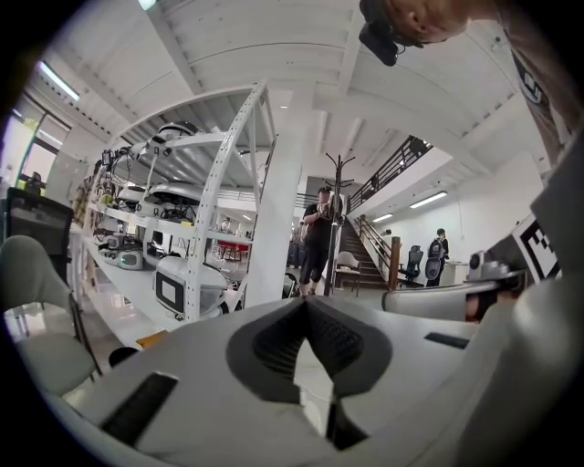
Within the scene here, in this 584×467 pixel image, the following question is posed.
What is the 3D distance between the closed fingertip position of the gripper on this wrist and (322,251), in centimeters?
154.4

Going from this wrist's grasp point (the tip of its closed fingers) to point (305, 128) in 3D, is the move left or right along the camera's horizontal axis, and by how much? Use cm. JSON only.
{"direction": "right", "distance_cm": 5.4}

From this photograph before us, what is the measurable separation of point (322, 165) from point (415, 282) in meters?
5.982

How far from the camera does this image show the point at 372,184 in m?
4.420

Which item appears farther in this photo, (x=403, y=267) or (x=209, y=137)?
(x=403, y=267)

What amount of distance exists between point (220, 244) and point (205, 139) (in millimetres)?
3357

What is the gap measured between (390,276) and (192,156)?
11.763ft

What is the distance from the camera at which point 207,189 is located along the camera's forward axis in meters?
0.425

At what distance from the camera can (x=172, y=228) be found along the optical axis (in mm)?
401

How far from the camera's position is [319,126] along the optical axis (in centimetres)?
471.0

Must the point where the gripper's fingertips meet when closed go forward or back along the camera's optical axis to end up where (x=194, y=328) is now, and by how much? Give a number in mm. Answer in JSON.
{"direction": "back", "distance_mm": 52}

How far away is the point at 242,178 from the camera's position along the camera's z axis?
2.792ft

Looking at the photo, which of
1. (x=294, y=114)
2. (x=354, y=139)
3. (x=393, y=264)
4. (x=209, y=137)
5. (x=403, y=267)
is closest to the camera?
(x=209, y=137)

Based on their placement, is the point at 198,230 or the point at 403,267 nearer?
the point at 198,230

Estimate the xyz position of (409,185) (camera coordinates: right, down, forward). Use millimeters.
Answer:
(2429, -1012, 2430)

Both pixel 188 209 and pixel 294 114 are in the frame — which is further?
pixel 294 114

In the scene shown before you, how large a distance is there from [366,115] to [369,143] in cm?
480.4

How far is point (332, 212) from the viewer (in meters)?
1.218

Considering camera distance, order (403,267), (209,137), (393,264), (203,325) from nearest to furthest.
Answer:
(203,325), (209,137), (393,264), (403,267)

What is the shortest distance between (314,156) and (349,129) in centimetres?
210.8

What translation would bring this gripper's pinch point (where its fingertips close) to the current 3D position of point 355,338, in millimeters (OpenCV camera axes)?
(22, 2, -52)

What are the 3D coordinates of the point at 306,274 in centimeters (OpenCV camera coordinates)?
(10.5, 50.7, 161.1)

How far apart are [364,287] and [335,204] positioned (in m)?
2.303

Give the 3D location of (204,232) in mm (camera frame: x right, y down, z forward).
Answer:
(-308, 0, 409)

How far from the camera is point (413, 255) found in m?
2.764

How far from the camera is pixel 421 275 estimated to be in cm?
275.4

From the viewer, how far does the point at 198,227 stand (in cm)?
40.3
